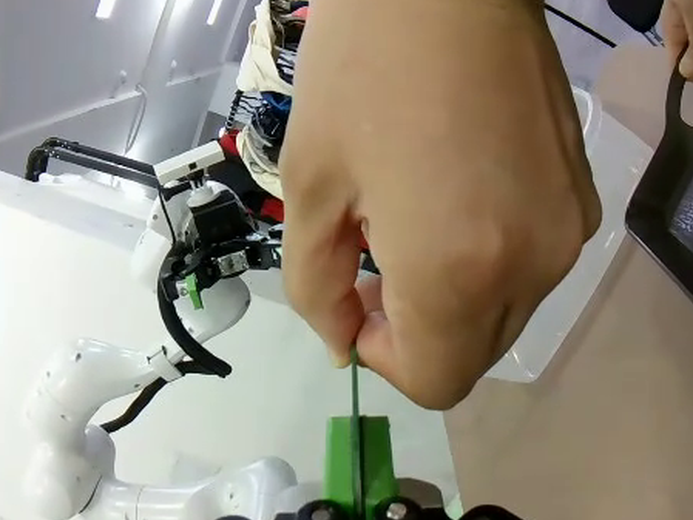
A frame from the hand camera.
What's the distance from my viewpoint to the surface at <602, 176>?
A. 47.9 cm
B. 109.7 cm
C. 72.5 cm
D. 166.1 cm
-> A
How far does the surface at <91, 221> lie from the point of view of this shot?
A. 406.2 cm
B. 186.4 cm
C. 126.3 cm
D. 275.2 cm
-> B
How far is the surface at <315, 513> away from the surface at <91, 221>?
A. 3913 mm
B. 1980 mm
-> B
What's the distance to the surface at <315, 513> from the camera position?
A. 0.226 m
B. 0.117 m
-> B
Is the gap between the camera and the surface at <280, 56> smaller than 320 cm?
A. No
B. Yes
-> B
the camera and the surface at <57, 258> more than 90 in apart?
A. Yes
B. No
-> B
